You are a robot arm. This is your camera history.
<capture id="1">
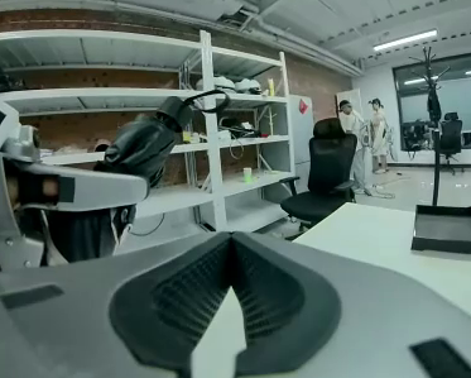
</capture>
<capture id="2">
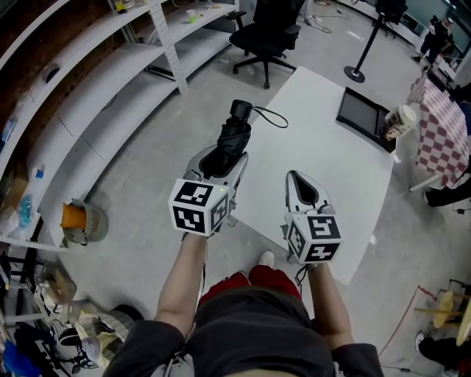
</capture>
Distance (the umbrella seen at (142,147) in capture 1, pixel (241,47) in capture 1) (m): 2.79
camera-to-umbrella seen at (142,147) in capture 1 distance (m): 0.17
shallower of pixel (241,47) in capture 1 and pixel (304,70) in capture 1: pixel (241,47) in capture 1
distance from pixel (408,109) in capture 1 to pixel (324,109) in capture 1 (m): 2.51
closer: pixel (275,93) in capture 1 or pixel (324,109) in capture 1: pixel (275,93) in capture 1
